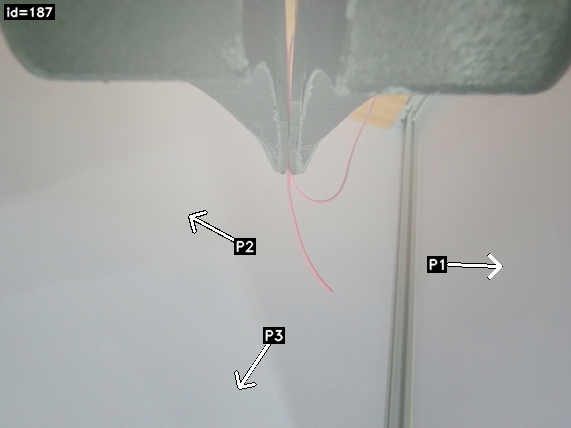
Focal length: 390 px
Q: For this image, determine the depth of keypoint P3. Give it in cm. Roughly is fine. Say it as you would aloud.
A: Fifty-nine centimetres.
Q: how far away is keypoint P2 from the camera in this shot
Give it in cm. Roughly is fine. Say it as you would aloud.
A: Seventy-two centimetres.
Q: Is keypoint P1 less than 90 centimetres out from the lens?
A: Yes.
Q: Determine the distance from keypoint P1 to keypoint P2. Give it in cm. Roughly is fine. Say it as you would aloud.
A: Fifty-one centimetres.
